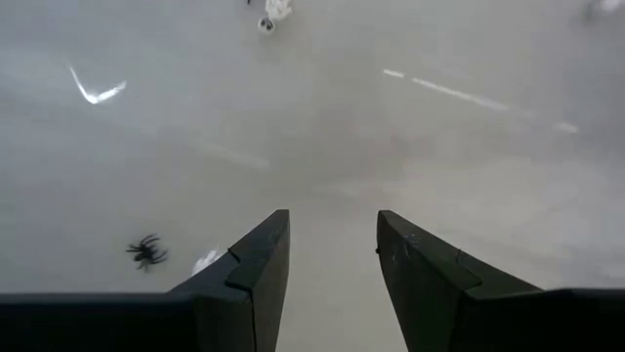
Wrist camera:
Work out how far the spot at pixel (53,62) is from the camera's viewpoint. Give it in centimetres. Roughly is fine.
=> 24 cm
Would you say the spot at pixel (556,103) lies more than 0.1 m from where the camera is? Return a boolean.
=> true
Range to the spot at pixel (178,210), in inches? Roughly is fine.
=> 10 in
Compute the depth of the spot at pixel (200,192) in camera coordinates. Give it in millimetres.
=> 245 mm
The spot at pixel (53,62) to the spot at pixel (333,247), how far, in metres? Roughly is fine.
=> 0.25 m
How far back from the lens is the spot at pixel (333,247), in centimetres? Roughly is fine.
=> 25 cm
